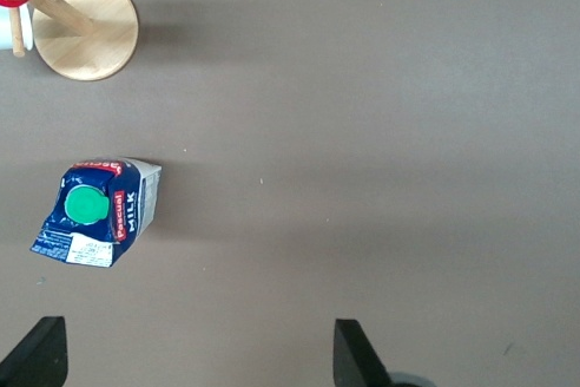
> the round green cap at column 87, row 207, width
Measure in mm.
About 36mm.
